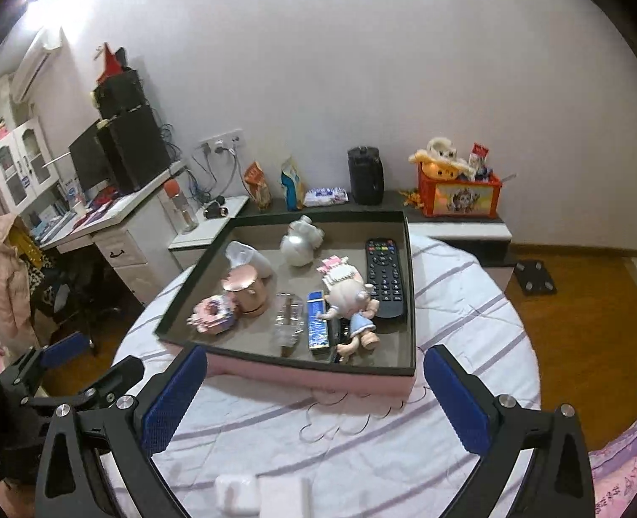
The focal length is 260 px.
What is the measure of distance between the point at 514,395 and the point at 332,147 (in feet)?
3.642

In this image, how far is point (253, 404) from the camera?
9.11 inches

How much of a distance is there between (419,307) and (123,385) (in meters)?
0.297

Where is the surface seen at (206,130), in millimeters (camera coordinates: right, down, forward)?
(-542, -640, 1080)

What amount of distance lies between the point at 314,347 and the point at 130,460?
22.6 cm

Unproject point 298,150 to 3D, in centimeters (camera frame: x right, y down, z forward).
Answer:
(-9.1, -49.6, 111.0)

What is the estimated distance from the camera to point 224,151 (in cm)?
113.0

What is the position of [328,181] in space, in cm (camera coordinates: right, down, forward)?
(4.9, -36.6, 119.1)

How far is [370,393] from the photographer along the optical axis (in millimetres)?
219

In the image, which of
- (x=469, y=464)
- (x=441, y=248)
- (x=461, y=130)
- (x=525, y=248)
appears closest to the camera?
(x=469, y=464)

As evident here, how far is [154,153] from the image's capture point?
999 millimetres

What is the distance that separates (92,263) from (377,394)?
1.897 metres

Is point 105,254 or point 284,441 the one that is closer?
point 284,441

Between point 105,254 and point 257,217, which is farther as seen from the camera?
point 105,254

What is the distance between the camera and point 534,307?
95.3cm

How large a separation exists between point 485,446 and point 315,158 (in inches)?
46.94

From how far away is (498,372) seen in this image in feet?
0.663

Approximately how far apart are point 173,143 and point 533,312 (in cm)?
203.7

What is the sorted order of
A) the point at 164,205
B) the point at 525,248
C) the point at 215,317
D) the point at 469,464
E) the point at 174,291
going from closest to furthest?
the point at 469,464 < the point at 215,317 < the point at 174,291 < the point at 164,205 < the point at 525,248

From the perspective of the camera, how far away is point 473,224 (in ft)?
2.898

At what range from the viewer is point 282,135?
1072 millimetres

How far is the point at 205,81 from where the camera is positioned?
0.909 metres
